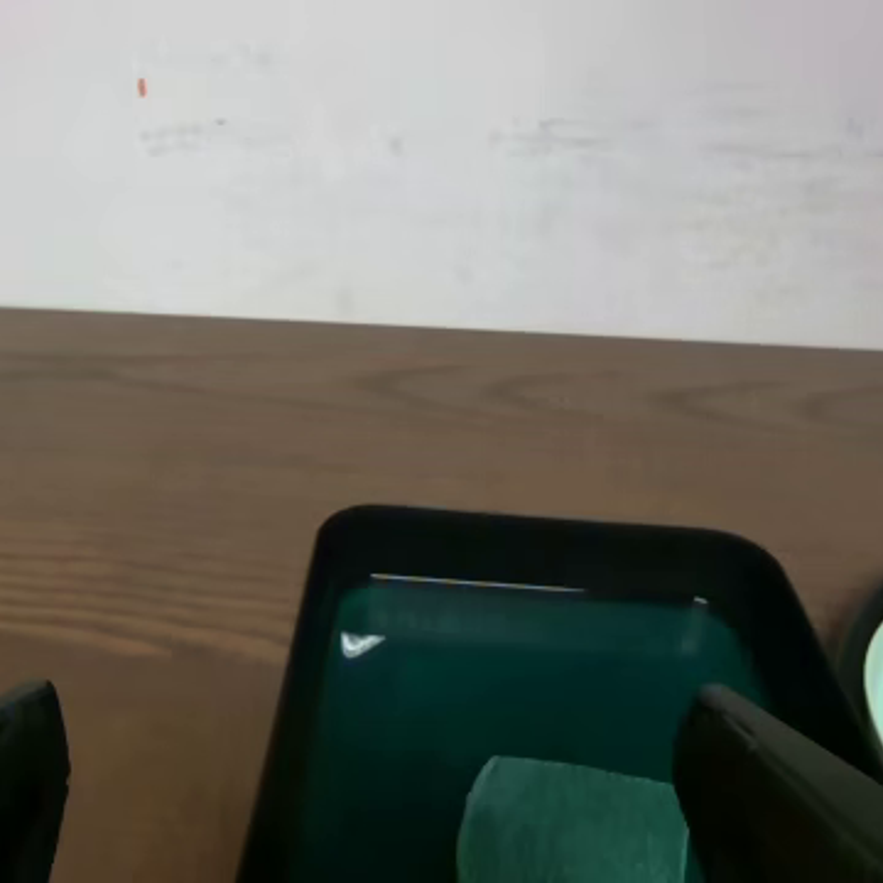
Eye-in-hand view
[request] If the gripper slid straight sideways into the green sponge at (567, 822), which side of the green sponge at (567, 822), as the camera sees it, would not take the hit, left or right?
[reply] Right
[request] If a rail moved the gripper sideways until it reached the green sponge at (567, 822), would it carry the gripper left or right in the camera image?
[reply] Right
